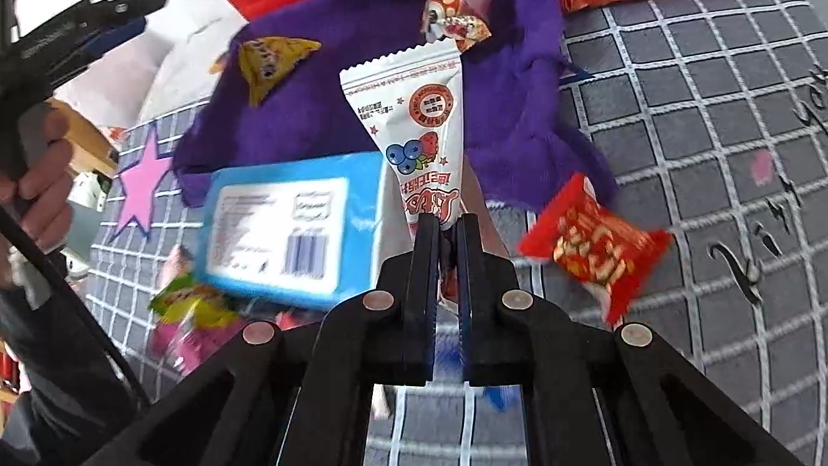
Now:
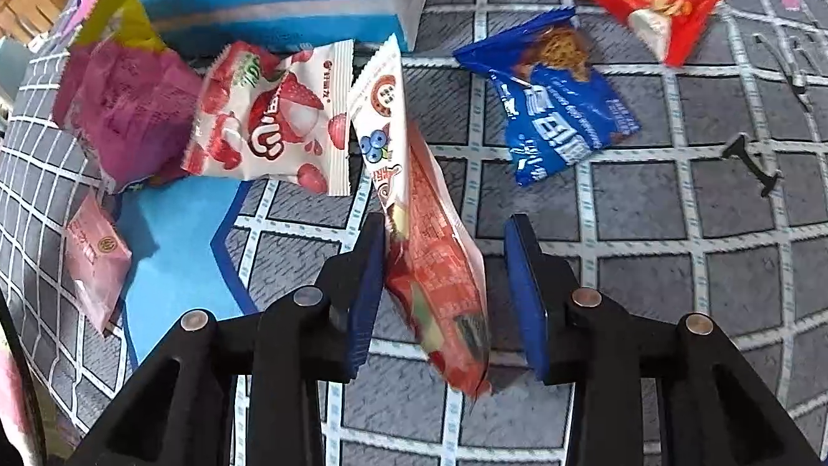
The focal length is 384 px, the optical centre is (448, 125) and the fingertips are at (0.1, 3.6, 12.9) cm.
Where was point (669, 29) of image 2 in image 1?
[610, 296]
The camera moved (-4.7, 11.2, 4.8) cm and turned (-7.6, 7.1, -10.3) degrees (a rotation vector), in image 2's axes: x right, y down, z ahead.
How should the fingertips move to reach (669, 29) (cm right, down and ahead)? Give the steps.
Same point in image 1: (610, 296)
Lens distortion: too large to triangulate
Estimated depth ≈ 13.5 cm
Right of the camera ≈ 9.1 cm
Down from the camera ≈ -4.0 cm
Offset = (right, down, depth) − fingertips = (9.1, -4.0, 13.5) − (0.1, 3.6, 12.9) = (9.0, -7.6, 0.6) cm
If I closed now, would that point be between the fingertips? no
